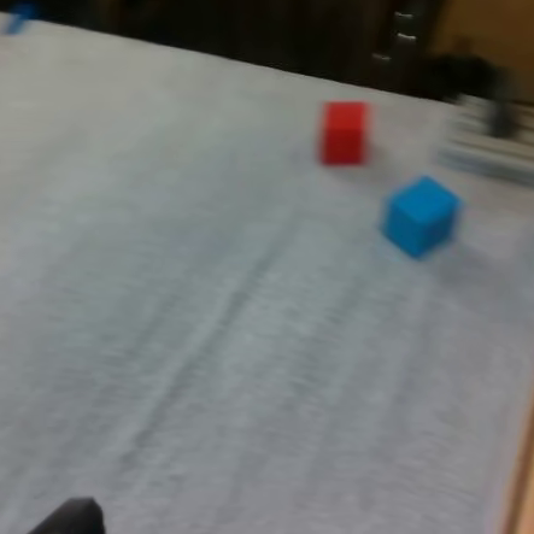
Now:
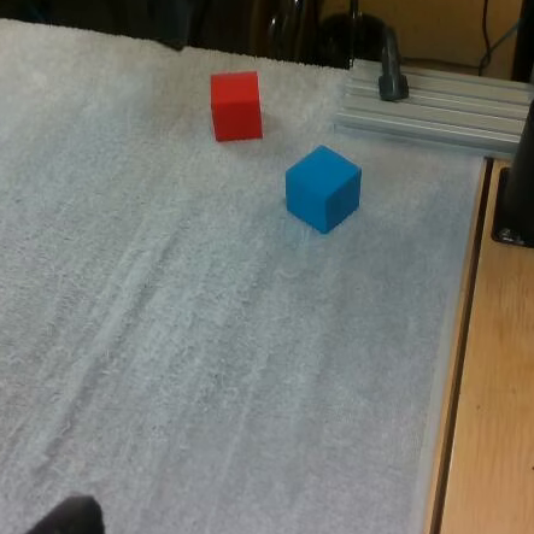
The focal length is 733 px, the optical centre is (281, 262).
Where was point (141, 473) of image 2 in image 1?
[220, 470]
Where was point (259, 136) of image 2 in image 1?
[363, 163]
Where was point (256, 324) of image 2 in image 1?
[341, 341]
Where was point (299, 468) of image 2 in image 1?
[372, 484]
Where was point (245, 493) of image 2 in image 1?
[317, 502]
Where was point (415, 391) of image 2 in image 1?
[496, 422]
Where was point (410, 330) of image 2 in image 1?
[496, 362]
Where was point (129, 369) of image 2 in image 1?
[217, 371]
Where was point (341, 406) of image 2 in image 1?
[419, 429]
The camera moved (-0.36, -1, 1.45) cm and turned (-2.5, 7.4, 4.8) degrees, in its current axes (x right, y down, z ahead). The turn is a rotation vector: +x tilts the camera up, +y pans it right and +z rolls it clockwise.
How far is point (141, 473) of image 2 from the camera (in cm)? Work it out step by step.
In image 1: (220, 470)
Lens distortion: small
With the camera's turn undone = (220, 470) rotated by (2.5, -7.4, -4.8) degrees = (141, 448)
Shift in y = 448 - 473 = -25 px
Pixels from centre = 448 - 262 = 186 px
Depth = (focal length * move down - pixels from centre * move ahead) / shift = (733 * (-1) - 186 * 1.45) / (-25) = (-733 - 269.7) / (-25) = -1002.7 / (-25) = 40.1 cm
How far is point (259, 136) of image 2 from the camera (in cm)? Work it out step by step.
In image 1: (363, 163)
Lens distortion: small
With the camera's turn undone = (363, 163) rotated by (2.5, -7.4, -4.8) degrees = (258, 128)
Shift in y = 128 - 136 = -8 px, too small to triangulate
Depth: about 57.7 cm
